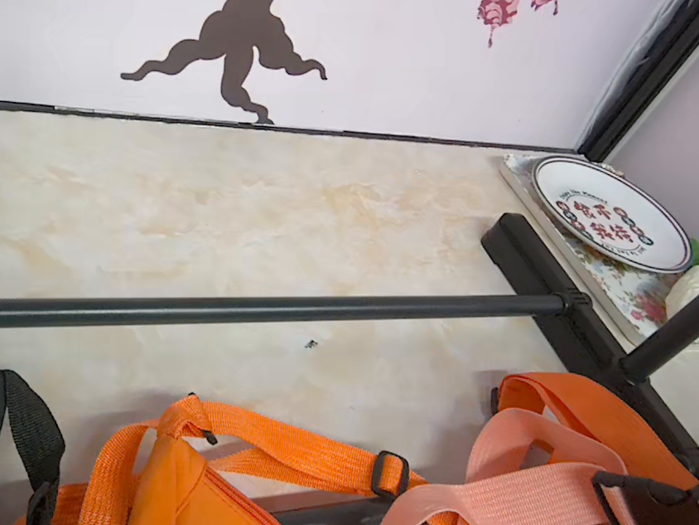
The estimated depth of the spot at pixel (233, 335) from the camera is 43.4cm.
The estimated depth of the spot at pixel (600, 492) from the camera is 34.3cm.
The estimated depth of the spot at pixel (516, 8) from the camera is 78.6cm.
